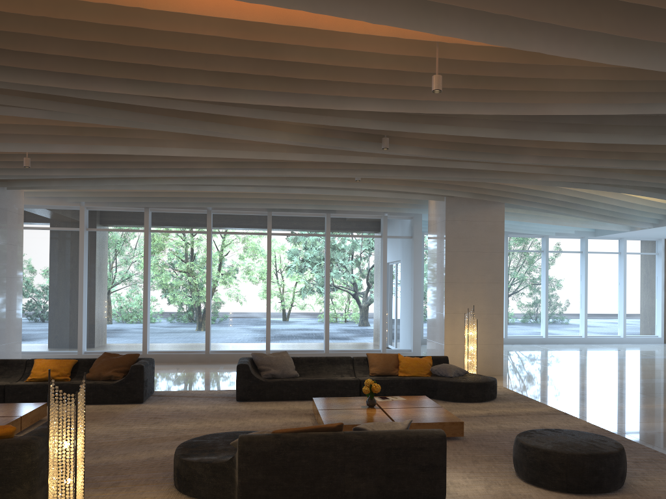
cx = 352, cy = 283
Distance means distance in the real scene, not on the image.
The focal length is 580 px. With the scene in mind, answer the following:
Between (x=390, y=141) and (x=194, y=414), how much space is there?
4447 millimetres

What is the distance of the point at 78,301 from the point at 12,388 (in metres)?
4.94

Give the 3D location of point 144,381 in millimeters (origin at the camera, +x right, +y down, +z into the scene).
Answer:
(-3058, 1440, 8442)

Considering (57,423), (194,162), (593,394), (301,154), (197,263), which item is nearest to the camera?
(57,423)

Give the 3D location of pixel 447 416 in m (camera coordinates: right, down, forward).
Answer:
(1.12, 1.59, 6.84)

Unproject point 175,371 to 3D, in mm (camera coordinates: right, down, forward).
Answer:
(-3607, 1812, 11707)

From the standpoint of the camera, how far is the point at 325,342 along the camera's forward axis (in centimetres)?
1363

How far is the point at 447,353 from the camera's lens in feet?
37.9

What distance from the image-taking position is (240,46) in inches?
197

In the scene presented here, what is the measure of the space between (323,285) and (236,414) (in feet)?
20.9

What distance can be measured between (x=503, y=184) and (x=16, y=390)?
8.82 m

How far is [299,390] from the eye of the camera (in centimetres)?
876

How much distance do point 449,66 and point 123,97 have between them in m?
3.12

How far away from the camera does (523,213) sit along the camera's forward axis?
572 inches

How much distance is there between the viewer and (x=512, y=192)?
37.9 feet

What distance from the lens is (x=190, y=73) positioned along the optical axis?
17.2ft

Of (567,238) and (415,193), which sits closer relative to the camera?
(415,193)

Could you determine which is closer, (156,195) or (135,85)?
(135,85)

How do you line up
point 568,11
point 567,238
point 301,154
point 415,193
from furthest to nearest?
point 567,238 > point 415,193 > point 301,154 > point 568,11

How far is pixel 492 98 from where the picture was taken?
18.6 feet

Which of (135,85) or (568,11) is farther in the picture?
(135,85)

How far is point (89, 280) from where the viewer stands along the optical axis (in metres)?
13.0

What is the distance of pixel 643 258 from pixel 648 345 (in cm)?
305
